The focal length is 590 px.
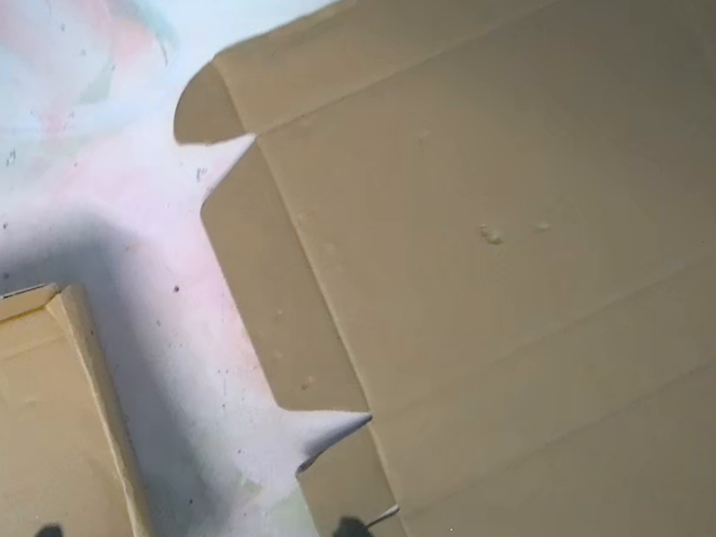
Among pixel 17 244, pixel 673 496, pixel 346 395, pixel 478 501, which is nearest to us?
pixel 17 244

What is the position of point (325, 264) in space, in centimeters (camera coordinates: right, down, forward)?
(-2.1, -0.2, 34.6)

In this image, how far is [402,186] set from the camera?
36.1 centimetres

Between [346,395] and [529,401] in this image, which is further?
[529,401]

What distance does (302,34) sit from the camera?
348 mm

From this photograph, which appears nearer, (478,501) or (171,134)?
(171,134)

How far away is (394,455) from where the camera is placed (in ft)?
1.168

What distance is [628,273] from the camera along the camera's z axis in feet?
1.314

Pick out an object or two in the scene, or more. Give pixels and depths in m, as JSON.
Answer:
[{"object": "flat unfolded cardboard sheet", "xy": [567, 300], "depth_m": 0.389}]

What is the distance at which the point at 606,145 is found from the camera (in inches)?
15.70

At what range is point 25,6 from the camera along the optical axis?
0.300 m

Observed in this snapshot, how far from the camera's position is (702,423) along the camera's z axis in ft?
1.351

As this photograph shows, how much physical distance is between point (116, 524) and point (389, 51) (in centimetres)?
29.4

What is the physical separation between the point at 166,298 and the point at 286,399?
8.2 centimetres

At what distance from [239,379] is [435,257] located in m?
0.129

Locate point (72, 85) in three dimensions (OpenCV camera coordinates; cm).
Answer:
(-16.2, -9.8, 30.8)

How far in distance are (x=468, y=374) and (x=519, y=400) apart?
31mm

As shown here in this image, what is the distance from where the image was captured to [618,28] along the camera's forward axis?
15.90 inches
